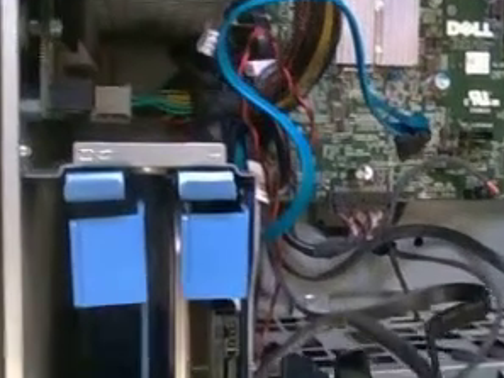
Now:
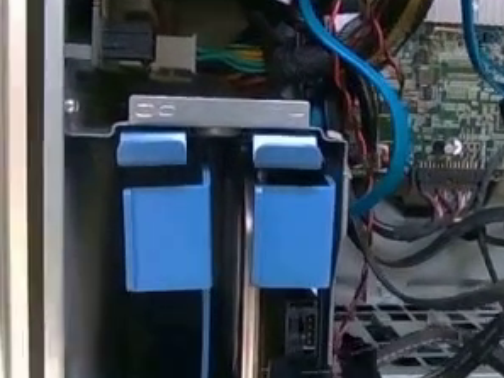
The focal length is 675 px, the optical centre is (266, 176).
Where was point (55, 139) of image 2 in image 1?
[12, 182]
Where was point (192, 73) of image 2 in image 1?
[128, 117]
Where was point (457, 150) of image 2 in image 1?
[368, 175]
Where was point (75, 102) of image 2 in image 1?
[27, 148]
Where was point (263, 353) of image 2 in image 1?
[193, 357]
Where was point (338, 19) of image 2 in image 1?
[257, 65]
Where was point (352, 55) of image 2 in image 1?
[263, 101]
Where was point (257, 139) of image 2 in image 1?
[182, 176]
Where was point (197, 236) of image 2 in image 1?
[134, 258]
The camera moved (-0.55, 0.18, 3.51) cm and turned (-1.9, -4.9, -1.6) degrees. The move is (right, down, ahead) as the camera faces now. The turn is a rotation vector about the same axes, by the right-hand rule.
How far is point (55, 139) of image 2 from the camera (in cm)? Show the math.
In image 1: (12, 182)
Lens distortion: small
Corrected for the turn = (12, 182) rotated by (1.9, 4.9, 1.6) degrees = (76, 154)
Disparity in x = 76 − 55 = 21 px
Pixels from centre = 76 − 266 = -190 px
Depth = (focal length × move right − pixels from centre × move ahead) ÷ disparity = (675 × (-0.55) − (-190) × 3.51) ÷ 21 = (-371.25 − (-666.9)) ÷ 21 = 295.65 ÷ 21 = 14.1 cm
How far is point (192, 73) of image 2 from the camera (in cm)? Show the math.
In image 1: (128, 117)
Lens distortion: small
Corrected for the turn = (128, 117) rotated by (1.9, 4.9, 1.6) degrees = (189, 92)
Disparity in y = 92 − 73 = 19 px
Pixels from centre = 92 − 176 = -84 px
Depth = (focal length × move down − pixels from centre × move ahead) ÷ disparity = (675 × 0.18 − (-84) × 3.51) ÷ 19 = (121.5 − (-294.84)) ÷ 19 = 416.34 ÷ 19 = 21.9 cm
